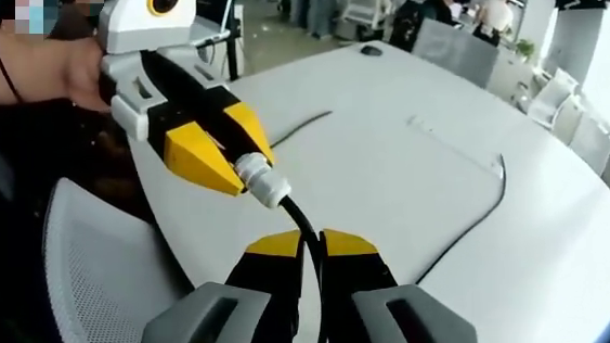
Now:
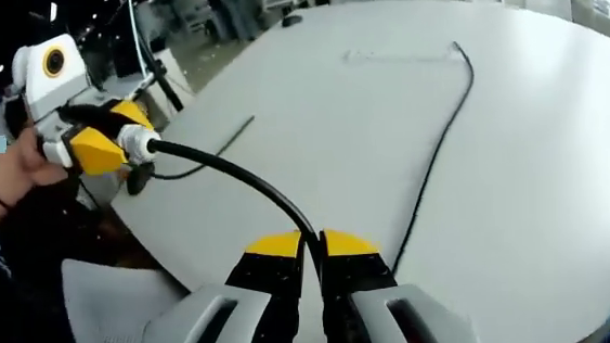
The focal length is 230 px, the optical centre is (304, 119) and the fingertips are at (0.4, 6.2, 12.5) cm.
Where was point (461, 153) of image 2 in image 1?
[464, 259]
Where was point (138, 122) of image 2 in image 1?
[261, 149]
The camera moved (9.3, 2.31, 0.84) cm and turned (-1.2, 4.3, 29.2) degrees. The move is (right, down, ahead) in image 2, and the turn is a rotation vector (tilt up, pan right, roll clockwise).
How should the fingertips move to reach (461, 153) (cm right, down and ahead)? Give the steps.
In image 1: (464, 259)
Lens distortion: too large to triangulate
Depth by eye: about 27.1 cm
Right of the camera: about 22.4 cm
Down from the camera: about 4.8 cm
From the fingertips = (right, down, depth) - fingertips = (22.4, 4.8, 27.1) - (0.4, 6.2, 12.5) = (22.0, -1.4, 14.6) cm
Is that point where the fingertips would close? no
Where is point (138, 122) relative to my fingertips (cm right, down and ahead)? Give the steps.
In image 1: (261, 149)
Lens distortion: too large to triangulate
Depth by eye: about 13.2 cm
Right of the camera: about -11.8 cm
Down from the camera: about 0.2 cm
From the fingertips = (right, down, depth) - fingertips = (-11.8, 0.2, 13.2) - (0.4, 6.2, 12.5) = (-12.2, -6.0, 0.7) cm
Is that point where the fingertips would close? no
